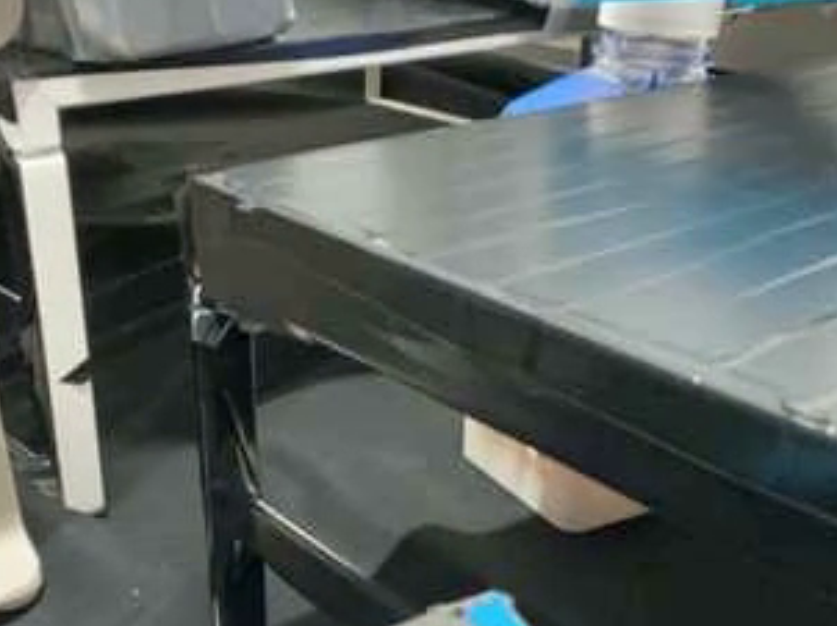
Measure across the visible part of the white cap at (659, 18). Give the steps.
Actual span ≈ 3.9 cm
Opposite edges: (600, 18), (721, 18)
Span in pixels = 721 − 600 = 121 px
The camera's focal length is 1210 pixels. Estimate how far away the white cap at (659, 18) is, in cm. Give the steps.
Distance = focal length × actual span ÷ span in pixels = 1210 × 3.9 ÷ 121 = 39.0 cm
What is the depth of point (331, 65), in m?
0.438
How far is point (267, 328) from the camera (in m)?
0.271
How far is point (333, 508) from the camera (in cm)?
46.0
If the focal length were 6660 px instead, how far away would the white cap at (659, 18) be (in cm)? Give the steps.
Distance = focal length × actual span ÷ span in pixels = 6660 × 3.9 ÷ 121 = 214.7 cm
